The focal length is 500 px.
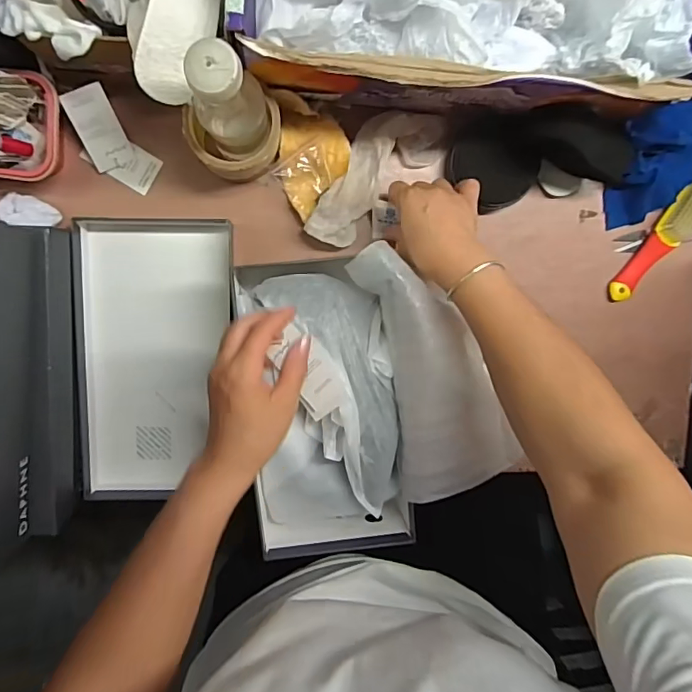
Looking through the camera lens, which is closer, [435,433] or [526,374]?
[526,374]

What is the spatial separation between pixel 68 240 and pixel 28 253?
5.4cm

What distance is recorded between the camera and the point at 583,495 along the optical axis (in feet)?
1.16

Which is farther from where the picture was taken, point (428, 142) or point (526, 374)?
point (428, 142)

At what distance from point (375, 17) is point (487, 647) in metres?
0.48

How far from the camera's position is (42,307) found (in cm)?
44.3

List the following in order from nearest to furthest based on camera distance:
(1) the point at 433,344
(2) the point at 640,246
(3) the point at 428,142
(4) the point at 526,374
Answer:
(4) the point at 526,374 < (1) the point at 433,344 < (3) the point at 428,142 < (2) the point at 640,246

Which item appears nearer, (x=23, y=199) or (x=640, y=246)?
(x=23, y=199)

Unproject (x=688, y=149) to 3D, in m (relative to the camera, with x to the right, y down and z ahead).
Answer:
(0.359, -0.209, 0.553)

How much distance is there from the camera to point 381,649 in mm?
328

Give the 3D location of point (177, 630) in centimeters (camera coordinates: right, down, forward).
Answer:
(-12.8, 21.4, 37.9)

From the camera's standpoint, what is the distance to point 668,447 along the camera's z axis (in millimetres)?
648

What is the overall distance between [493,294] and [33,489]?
0.45 metres

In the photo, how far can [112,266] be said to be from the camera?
0.53m

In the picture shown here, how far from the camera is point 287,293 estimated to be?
0.48 m

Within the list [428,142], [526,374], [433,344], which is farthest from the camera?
[428,142]

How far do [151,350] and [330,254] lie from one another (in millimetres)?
244

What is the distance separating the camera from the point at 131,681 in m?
0.34

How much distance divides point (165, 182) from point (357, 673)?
18.76 inches

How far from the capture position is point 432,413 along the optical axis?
498mm

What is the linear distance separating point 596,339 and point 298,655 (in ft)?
1.53

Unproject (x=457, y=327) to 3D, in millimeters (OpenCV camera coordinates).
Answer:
(104, -19, 487)

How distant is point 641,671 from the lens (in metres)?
0.26
